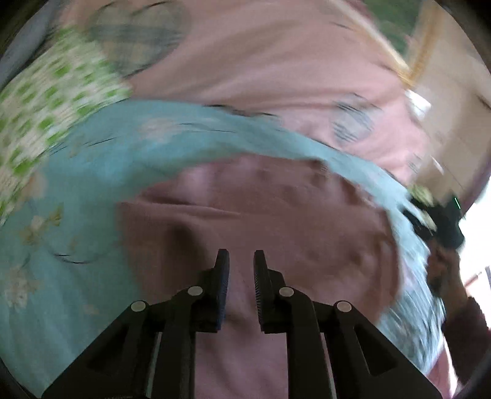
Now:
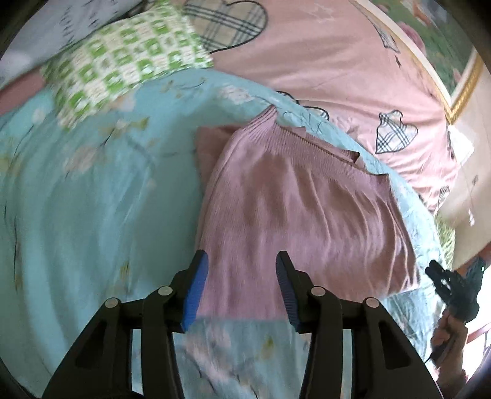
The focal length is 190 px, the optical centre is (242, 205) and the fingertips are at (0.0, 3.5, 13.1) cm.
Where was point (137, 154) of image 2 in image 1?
[62, 268]
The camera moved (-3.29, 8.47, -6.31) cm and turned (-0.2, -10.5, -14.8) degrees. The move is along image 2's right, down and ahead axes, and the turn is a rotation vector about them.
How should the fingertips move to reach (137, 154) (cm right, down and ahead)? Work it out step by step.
In image 1: (62, 268)
Lens distortion: too large to triangulate
Estimated depth ≈ 21.6 cm
Right of the camera ≈ -13.7 cm
Down from the camera ≈ -6.7 cm
Offset = (right, down, depth) − fingertips = (-13.7, -6.7, 21.6) − (0.0, 3.5, 13.1) = (-13.7, -10.2, 8.5) cm
Between the fingers? no
